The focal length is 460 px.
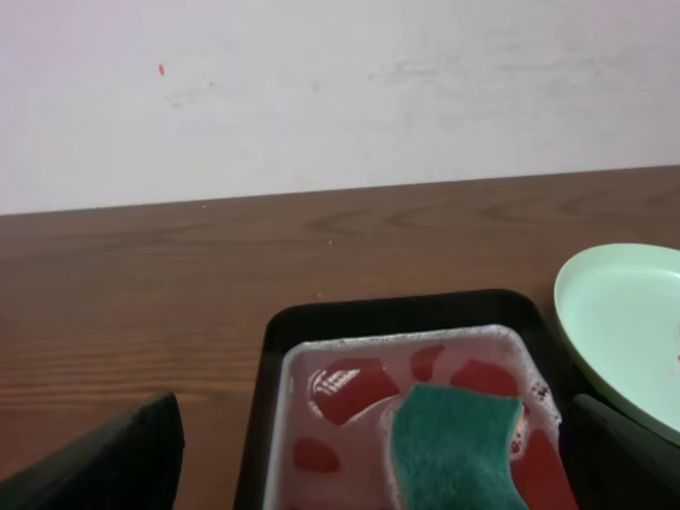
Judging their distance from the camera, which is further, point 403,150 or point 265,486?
point 403,150

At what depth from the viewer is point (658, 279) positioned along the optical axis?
0.34 metres

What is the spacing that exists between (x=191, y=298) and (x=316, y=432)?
0.678 ft

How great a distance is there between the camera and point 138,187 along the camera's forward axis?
60.7 cm

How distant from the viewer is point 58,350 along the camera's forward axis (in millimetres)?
380

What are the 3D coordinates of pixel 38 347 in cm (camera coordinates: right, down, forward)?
(-24.2, 7.5, 38.6)

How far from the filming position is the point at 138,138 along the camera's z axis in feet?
1.88

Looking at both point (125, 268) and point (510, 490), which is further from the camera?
point (125, 268)

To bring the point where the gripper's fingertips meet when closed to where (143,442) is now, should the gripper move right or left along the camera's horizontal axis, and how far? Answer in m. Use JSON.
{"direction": "left", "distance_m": 0.040}

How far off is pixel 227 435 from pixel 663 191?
55.6 cm

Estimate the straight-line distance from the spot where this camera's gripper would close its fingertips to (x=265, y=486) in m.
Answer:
0.18

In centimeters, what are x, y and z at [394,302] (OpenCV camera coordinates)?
(4.0, 3.4, 33.1)

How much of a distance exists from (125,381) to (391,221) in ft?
1.01

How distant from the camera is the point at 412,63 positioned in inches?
20.81

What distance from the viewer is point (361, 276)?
43.2cm

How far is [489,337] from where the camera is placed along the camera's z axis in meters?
0.33

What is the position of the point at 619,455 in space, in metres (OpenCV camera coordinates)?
(0.045, 0.033, 0.071)

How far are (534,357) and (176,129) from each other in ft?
1.56

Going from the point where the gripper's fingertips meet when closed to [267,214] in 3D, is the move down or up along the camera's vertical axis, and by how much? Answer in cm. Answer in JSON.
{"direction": "up", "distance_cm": 8.2}

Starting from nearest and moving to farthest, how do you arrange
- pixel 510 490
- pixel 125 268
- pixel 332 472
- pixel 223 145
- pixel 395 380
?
pixel 510 490 < pixel 332 472 < pixel 395 380 < pixel 125 268 < pixel 223 145

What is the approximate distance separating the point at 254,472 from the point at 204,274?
25.2 centimetres

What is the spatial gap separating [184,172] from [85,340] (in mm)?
272

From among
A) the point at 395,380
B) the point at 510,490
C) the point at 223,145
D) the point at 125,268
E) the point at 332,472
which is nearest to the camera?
the point at 510,490

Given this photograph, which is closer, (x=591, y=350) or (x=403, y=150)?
(x=591, y=350)

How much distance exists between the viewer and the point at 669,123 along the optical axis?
567 millimetres

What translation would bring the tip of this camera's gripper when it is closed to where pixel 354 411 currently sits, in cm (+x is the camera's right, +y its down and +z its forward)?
(0.4, 6.3, 18.8)

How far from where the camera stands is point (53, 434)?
0.31 meters
